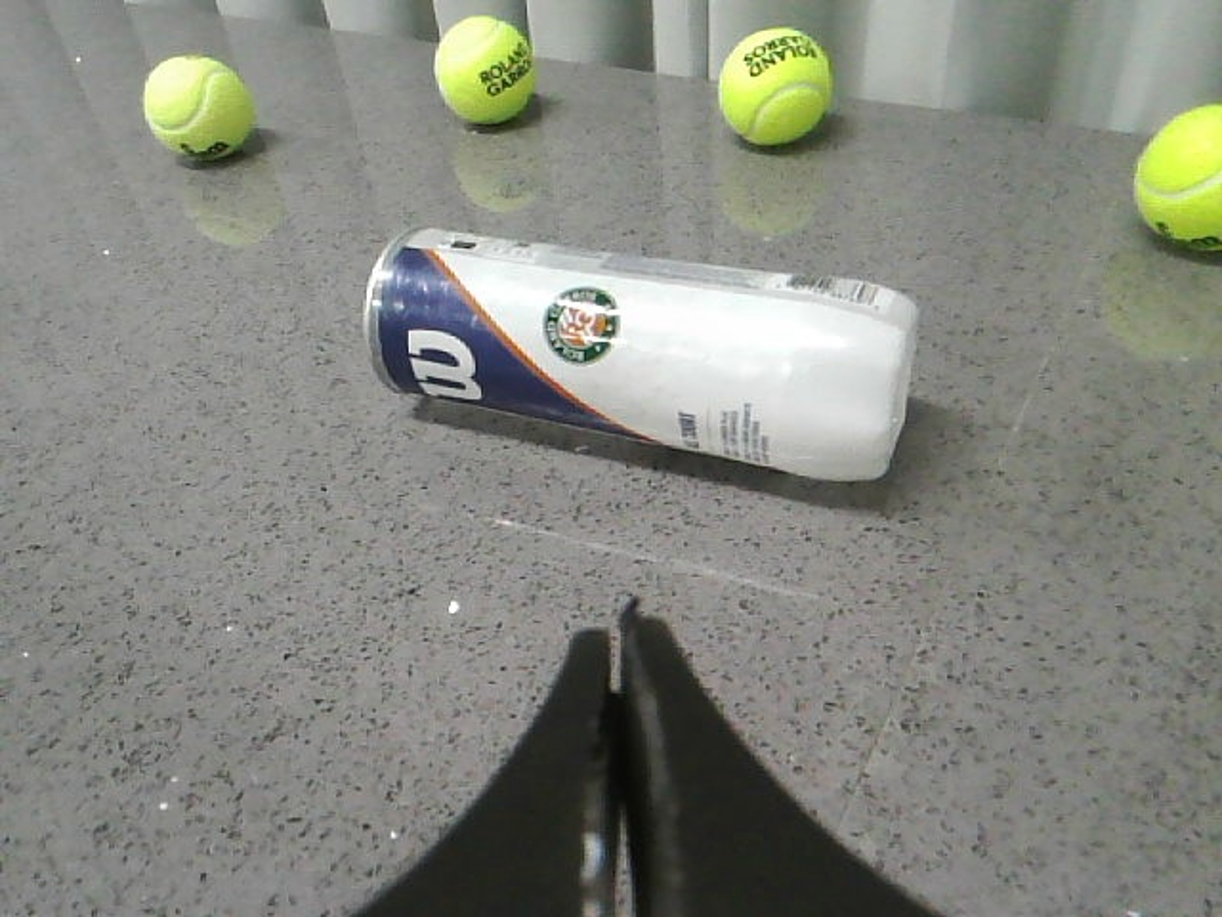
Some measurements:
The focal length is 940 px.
Depth check: is the can at [757, 367] closer to or farther from the camera than the ball at [774, 85] is? Select closer or farther.
(A) closer
(B) farther
(A)

Picture-wise, is the can at [757, 367] up or down from the ball at [774, 85]?
(A) up
(B) down
(B)

Is the can at [757, 367] too broad to fit between fingers with a 0.03 m opening?
(A) Yes
(B) No
(A)

